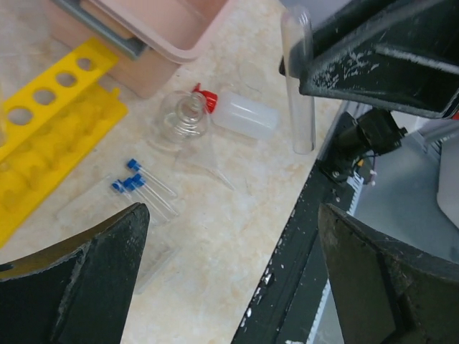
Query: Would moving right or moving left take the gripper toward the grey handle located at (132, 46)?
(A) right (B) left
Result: (B)
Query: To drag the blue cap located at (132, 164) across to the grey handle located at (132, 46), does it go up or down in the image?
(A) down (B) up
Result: (B)
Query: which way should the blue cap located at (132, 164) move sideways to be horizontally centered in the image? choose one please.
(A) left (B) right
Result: (B)
